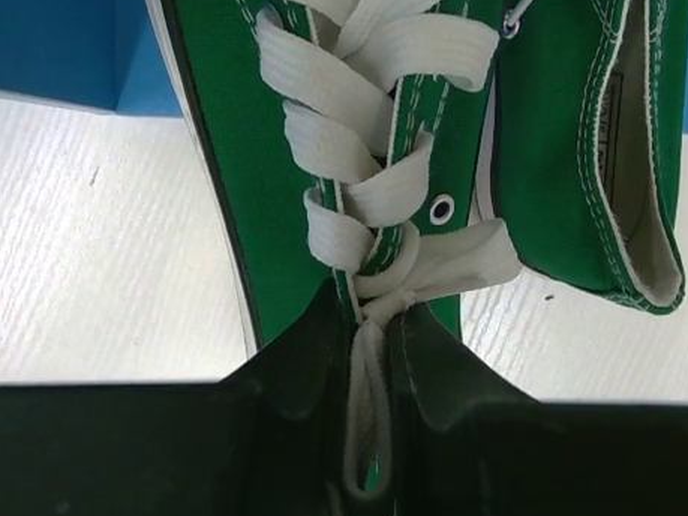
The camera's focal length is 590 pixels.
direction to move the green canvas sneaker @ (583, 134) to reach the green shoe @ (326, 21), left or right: left
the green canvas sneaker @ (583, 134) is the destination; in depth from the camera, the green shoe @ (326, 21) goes farther
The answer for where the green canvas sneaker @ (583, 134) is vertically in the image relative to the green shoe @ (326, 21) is down.
